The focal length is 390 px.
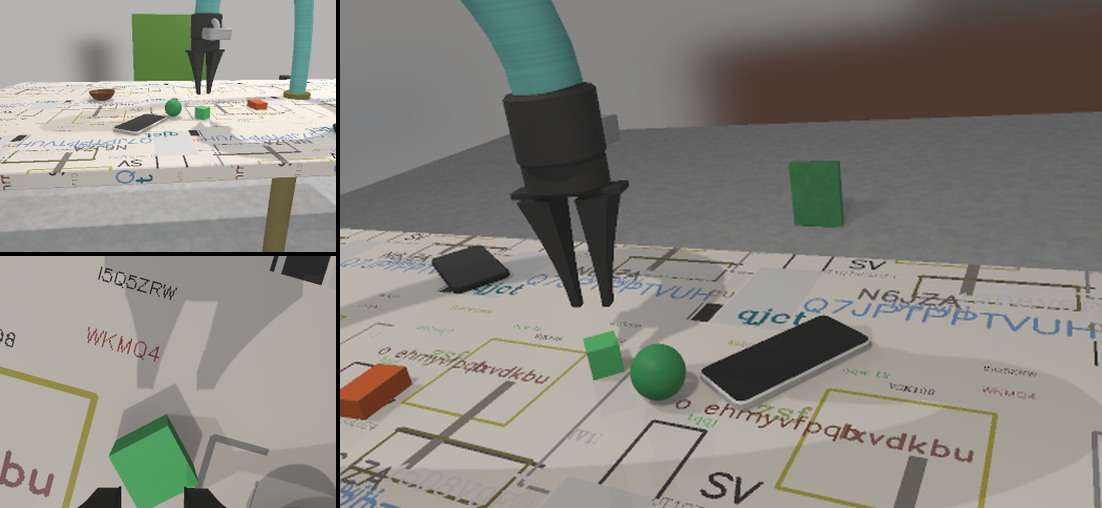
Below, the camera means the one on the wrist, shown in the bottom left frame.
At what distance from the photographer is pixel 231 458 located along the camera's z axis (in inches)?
7.87

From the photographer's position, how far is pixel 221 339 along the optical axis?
0.637 ft

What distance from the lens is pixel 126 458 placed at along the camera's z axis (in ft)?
0.555

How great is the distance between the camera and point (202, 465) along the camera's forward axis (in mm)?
200

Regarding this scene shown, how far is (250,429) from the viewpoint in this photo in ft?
0.652

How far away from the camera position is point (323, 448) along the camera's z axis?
0.657 ft

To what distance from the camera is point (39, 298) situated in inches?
7.49

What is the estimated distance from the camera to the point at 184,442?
199 mm
